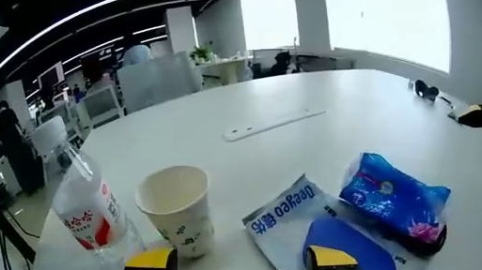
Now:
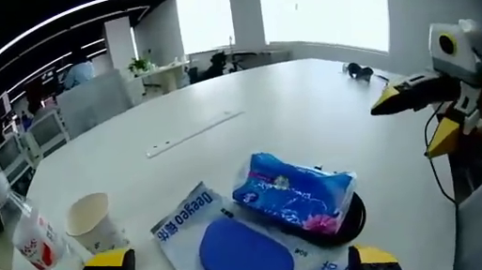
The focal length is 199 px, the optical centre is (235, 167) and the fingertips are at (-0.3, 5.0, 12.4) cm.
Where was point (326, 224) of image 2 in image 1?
[429, 233]
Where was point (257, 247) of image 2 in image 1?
[363, 250]
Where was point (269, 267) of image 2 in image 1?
out of view
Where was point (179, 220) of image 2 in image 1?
[279, 213]
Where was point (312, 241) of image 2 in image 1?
[410, 249]
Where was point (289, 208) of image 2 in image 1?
[395, 213]
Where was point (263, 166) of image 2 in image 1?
[372, 167]
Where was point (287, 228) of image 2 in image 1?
[391, 233]
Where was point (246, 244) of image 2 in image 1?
[353, 245]
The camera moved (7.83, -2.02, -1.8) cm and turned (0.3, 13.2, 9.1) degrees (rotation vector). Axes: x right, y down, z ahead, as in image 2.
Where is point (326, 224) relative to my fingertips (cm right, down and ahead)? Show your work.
Match in image 1: (429, 233)
Lens distortion: too large to triangulate
Depth by eye ≈ 17.9 cm
Right of the camera ≈ 9.2 cm
Down from the camera ≈ 5.7 cm
Offset = (right, down, depth) - fingertips = (9.2, 5.7, 17.9) - (-0.3, 5.0, 12.4) = (9.5, 0.7, 5.5) cm
Between the fingers? no
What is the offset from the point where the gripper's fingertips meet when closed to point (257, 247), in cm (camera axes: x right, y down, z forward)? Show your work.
Match in image 1: (363, 250)
Lens distortion: too large to triangulate
Depth by eye ≈ 20.2 cm
Right of the camera ≈ 2.4 cm
Down from the camera ≈ 8.7 cm
Offset = (right, down, depth) - fingertips = (2.4, 8.7, 20.2) - (-0.3, 5.0, 12.4) = (2.7, 3.7, 7.8) cm
Between the fingers? no
